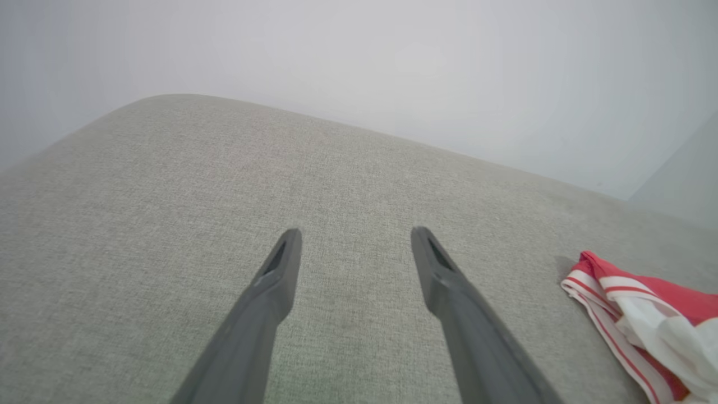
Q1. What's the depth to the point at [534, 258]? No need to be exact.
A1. 24 centimetres

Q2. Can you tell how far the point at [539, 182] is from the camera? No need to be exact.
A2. 38 centimetres

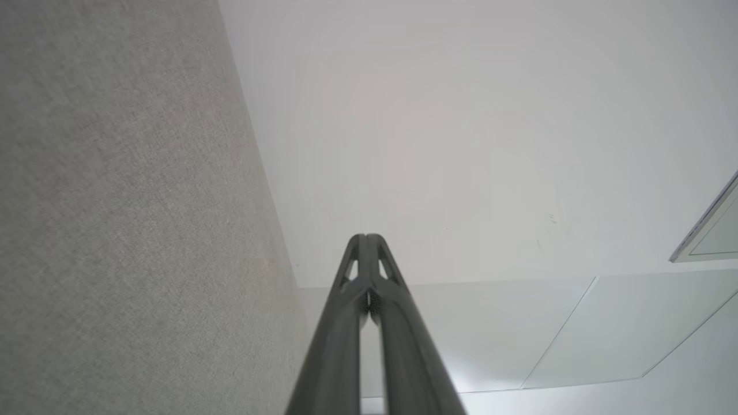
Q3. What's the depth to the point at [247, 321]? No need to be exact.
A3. 31 centimetres

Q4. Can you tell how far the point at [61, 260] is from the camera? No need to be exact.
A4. 13 centimetres

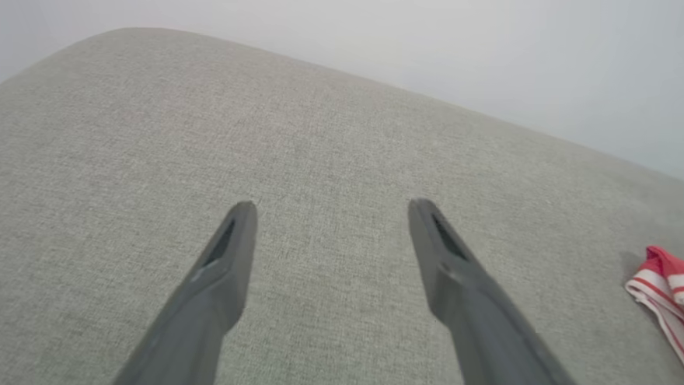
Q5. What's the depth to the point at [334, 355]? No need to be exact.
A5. 18 centimetres

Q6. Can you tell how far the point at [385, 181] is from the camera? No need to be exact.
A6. 28 centimetres

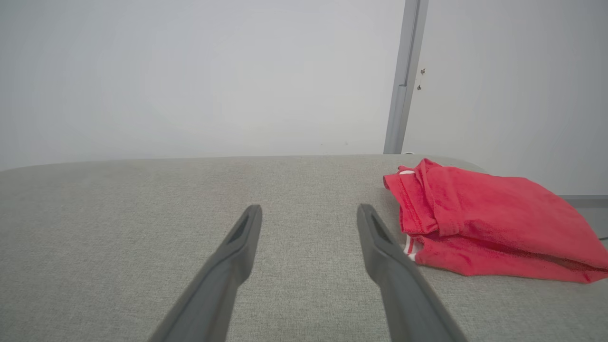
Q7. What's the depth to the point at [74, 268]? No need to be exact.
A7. 24 centimetres

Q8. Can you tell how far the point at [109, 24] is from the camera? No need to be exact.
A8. 49 centimetres

